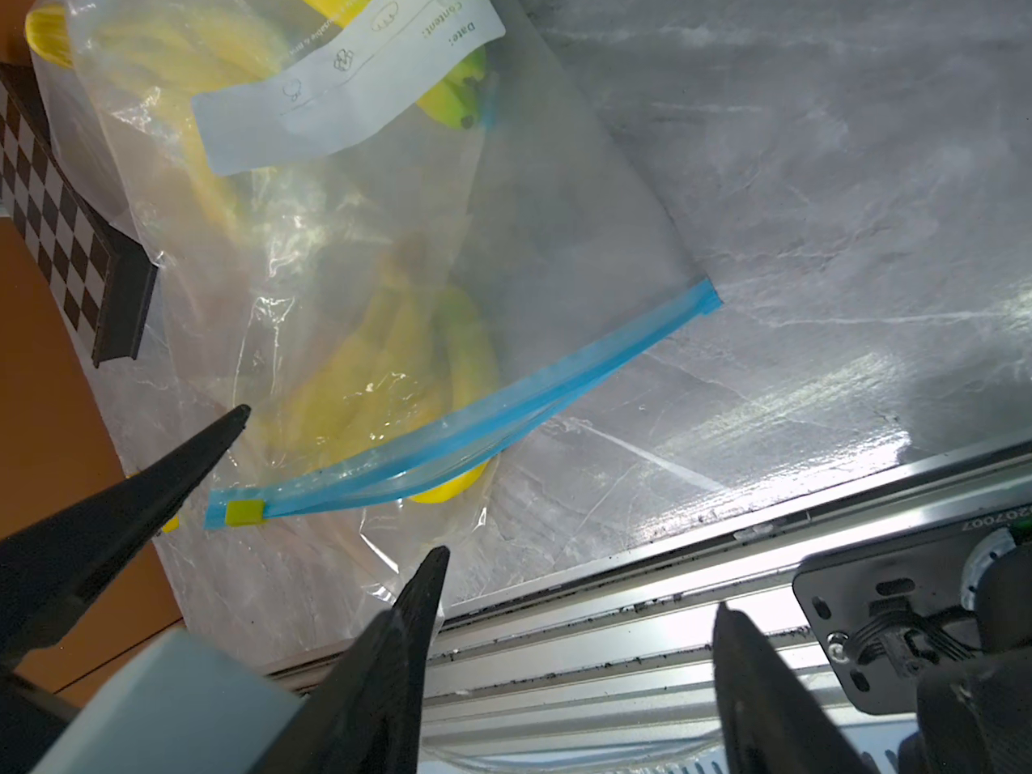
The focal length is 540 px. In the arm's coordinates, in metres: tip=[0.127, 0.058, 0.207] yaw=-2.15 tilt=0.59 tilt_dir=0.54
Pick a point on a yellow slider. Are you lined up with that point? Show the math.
Yellow slider: at (243, 514)
Going straight down, the gripper lands at: (781, 364)
Gap right in the image ≈ -0.165 m
Gap up in the image ≈ -0.042 m
Image right, in the arm's axes = (cos(yaw), sin(yaw)) = (cos(-2.15), sin(-2.15)) = (-0.547, -0.837)
Image up, in the arm's axes = (-sin(yaw), cos(yaw)) = (0.837, -0.547)
Move = gap right * image right + gap up * image up = -0.165 * (-0.547, -0.837) + (-0.042) * (0.837, -0.547) = (0.055, 0.161) m
New position = tip + move = (0.127, 0.058) + (0.055, 0.161) = (0.182, 0.219) m
Length of the move = sqrt(0.055^2 + 0.161^2) = 0.170 m
Lined up (within 0.02 m)? 0.170 >= 0.02, so no
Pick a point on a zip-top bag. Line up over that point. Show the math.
Zip-top bag: at (558, 262)
Going straight down, the gripper lands at: (781, 364)
Gap right in the image ≈ -0.126 m
Gap up in the image ≈ 0.039 m
Image right, in the arm's axes = (cos(yaw), sin(yaw)) = (cos(-2.15), sin(-2.15)) = (-0.547, -0.837)
Image up, in the arm's axes = (-sin(yaw), cos(yaw)) = (0.837, -0.547)
Move = gap right * image right + gap up * image up = -0.126 * (-0.547, -0.837) + 0.039 * (0.837, -0.547) = (0.102, 0.084) m
New position = tip + move = (0.127, 0.058) + (0.102, 0.084) = (0.229, 0.142) m
Length of the move = sqrt(0.102^2 + 0.084^2) = 0.132 m
Lined up before the move (within 0.02 m)? 0.132 >= 0.02, so no
